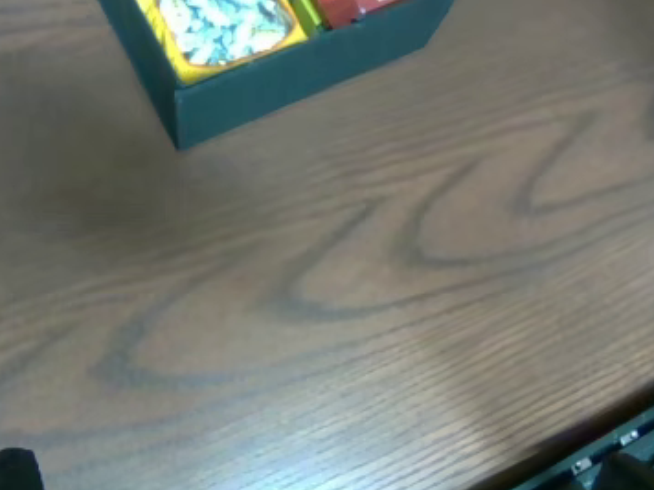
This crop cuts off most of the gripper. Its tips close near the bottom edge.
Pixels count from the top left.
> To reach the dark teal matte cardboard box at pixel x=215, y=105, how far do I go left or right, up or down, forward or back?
Left 2.3 inches, up 0.2 inches, forward 11.8 inches
